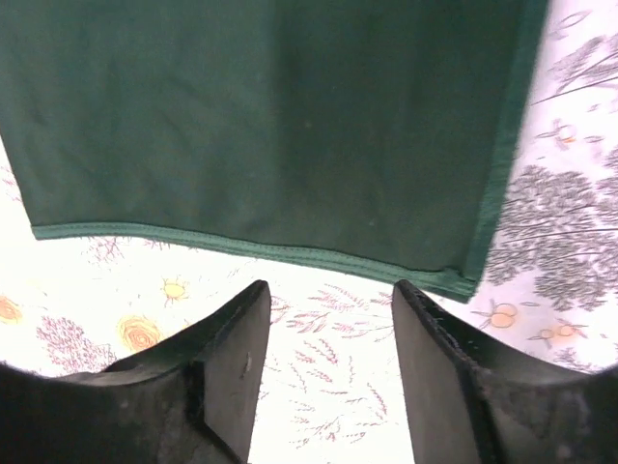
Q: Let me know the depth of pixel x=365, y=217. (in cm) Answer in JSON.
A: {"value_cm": 19.1}
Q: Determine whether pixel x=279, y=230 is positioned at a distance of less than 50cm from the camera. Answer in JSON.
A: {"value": true}
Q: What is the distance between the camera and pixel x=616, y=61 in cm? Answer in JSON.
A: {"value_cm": 14.2}
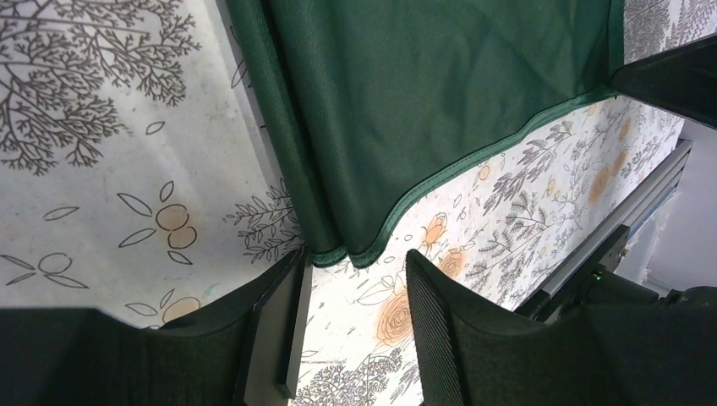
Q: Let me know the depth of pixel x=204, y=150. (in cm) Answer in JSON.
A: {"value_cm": 11.3}
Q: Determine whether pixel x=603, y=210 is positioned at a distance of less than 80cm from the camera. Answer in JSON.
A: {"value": true}
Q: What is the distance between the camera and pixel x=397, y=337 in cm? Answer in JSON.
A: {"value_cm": 22.2}
